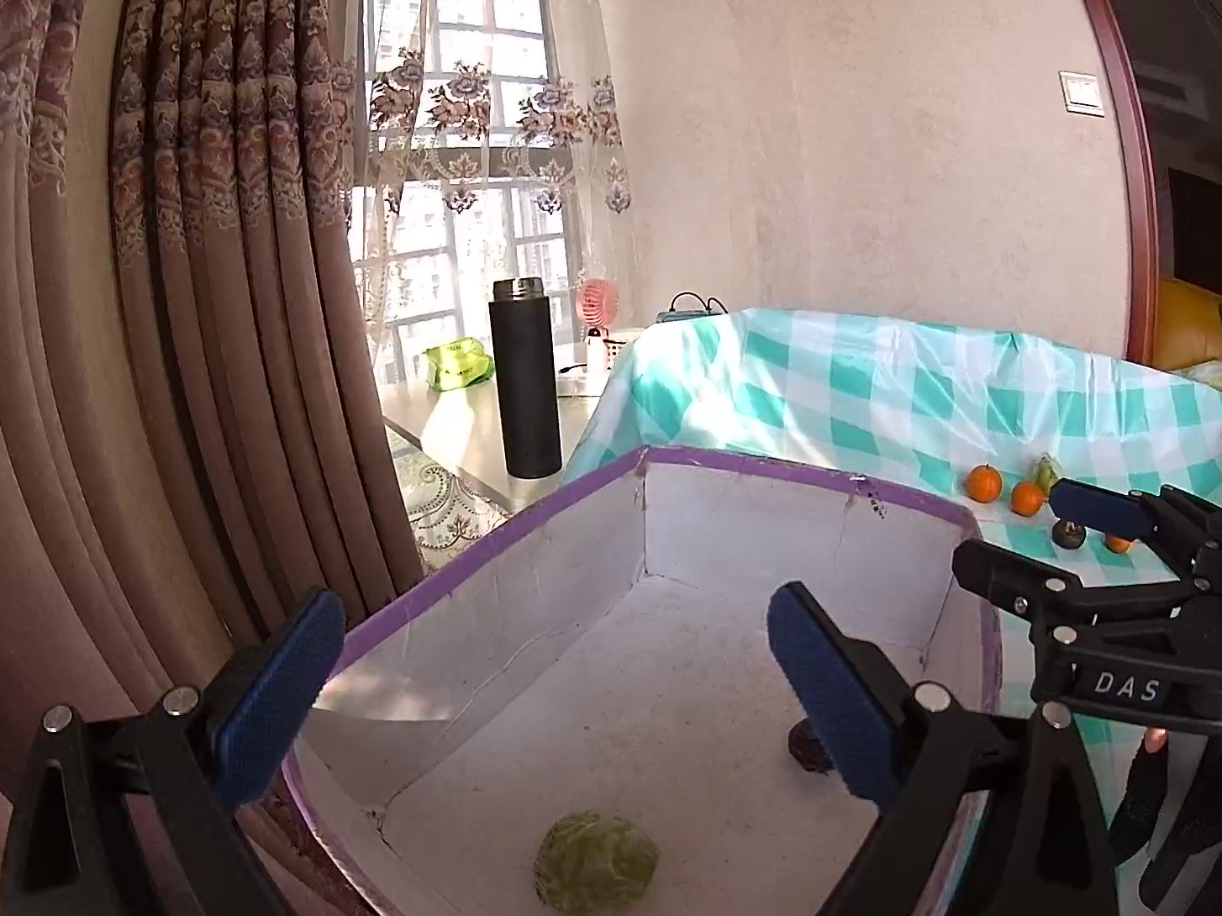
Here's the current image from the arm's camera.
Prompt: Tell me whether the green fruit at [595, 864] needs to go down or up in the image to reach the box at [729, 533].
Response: up

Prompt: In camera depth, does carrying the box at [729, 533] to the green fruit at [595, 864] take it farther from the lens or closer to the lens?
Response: closer

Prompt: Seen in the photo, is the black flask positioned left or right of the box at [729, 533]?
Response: left

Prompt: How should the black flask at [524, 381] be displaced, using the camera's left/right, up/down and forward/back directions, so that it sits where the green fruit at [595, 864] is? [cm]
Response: right: 5.3cm, down: 25.1cm, back: 37.4cm

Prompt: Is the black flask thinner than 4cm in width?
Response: no

